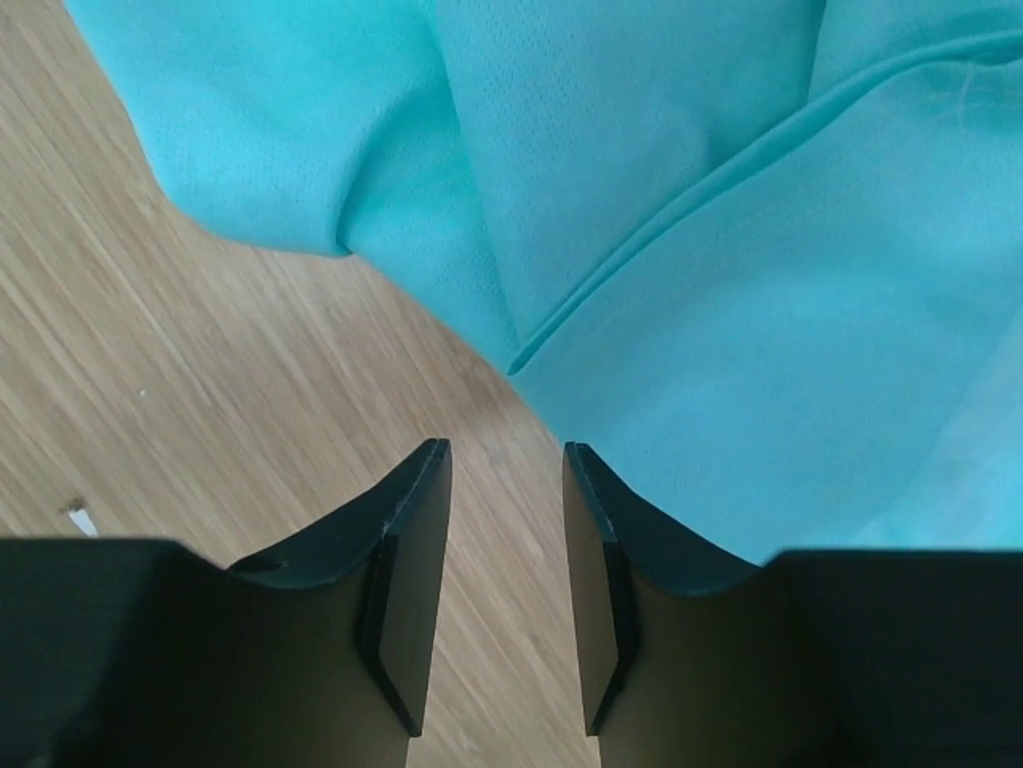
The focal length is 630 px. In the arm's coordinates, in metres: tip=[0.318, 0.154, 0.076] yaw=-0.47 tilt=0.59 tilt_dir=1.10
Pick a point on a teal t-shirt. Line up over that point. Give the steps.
Teal t-shirt: pixel (723, 228)
Going straight down, the gripper lands at: (505, 381)
Offset right in the image ≈ 0.060 m
Offset up in the image ≈ 0.052 m
Image right, in the arm's axes = (cos(yaw), sin(yaw)) = (cos(-0.47), sin(-0.47)) = (0.892, -0.453)
Image up, in the arm's axes = (-sin(yaw), cos(yaw)) = (0.453, 0.892)
Move = offset right × image right + offset up × image up = 0.060 × (0.892, -0.453) + 0.052 × (0.453, 0.892) = (0.077, 0.019) m
Target = tip + move = (0.318, 0.154) + (0.077, 0.019) = (0.395, 0.173) m
Distance to move = √(0.077² + 0.019²) = 0.079 m
Lined up already (within 0.02 m)? 0.079 ≥ 0.02, so no
